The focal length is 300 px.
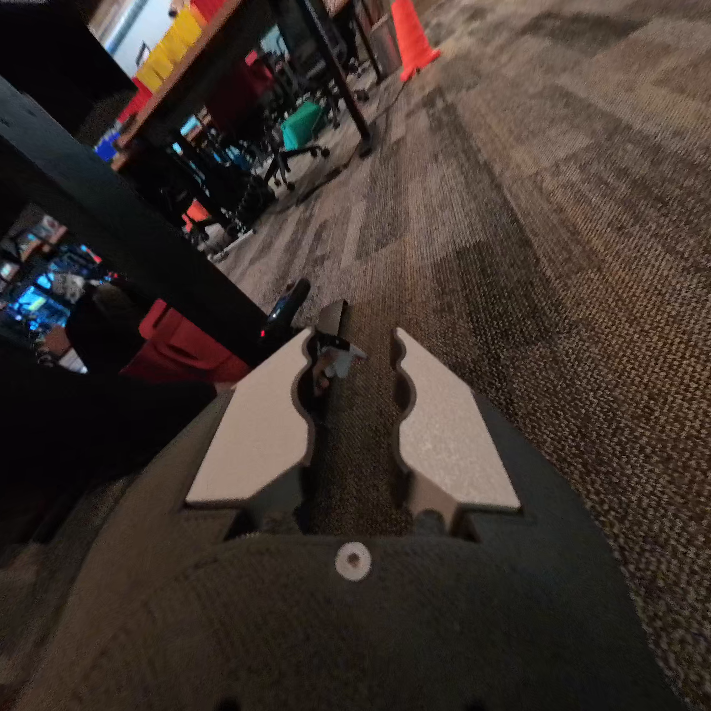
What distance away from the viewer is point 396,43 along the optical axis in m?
3.082

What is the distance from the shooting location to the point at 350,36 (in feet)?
11.133

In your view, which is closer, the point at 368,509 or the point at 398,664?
the point at 398,664

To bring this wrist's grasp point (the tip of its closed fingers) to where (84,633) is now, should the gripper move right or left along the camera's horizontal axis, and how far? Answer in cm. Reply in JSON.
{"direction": "left", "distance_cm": 4.1}

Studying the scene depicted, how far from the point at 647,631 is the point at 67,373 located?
1.936ft

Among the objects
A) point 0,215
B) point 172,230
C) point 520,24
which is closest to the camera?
point 172,230

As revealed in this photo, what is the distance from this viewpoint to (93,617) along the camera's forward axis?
0.153ft

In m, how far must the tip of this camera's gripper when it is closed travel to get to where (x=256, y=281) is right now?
1.363

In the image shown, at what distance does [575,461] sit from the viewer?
344 mm

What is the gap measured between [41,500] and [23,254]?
2.122 m

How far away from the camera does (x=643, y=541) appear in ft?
0.919

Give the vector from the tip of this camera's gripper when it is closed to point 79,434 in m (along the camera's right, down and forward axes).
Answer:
(-0.288, 0.096, 0.158)

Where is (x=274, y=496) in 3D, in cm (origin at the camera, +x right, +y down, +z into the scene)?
(-1.8, 3.1, 6.6)

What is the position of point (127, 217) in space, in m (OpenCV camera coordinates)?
(-0.285, -0.172, 0.373)

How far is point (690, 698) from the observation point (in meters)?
0.222

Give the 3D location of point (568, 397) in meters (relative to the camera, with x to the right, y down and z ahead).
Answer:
(0.278, 0.054, 0.389)

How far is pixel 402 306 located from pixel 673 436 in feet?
1.581

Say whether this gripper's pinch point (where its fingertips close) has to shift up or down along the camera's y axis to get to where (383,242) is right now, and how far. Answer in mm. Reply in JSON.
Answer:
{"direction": "up", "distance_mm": 340}

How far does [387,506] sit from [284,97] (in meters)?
2.689

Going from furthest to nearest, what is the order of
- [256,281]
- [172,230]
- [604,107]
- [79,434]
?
[256,281]
[604,107]
[172,230]
[79,434]

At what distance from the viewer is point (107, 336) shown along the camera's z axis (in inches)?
33.88

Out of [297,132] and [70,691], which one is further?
[297,132]

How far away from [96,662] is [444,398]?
84mm

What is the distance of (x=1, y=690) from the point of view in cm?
47.8

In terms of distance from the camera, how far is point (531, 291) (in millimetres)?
519

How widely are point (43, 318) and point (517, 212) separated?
4.663 m

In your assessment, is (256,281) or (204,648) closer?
(204,648)
